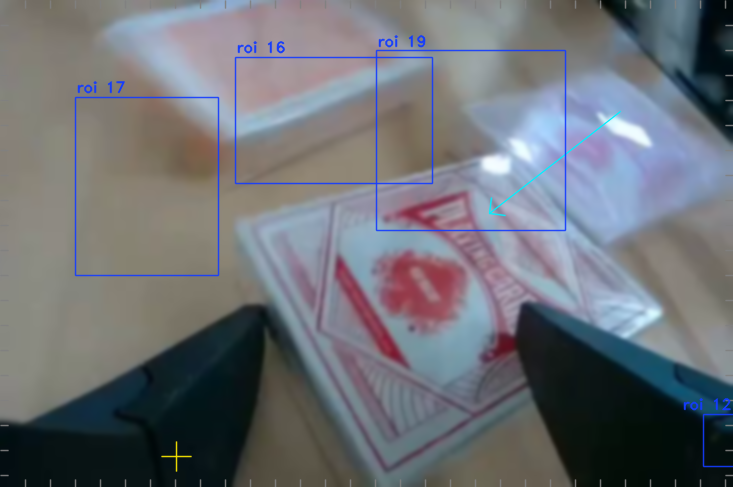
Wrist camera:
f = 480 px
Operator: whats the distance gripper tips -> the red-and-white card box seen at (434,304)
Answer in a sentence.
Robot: Measured from the fingertips, the red-and-white card box seen at (434,304) is 0.9 cm away.
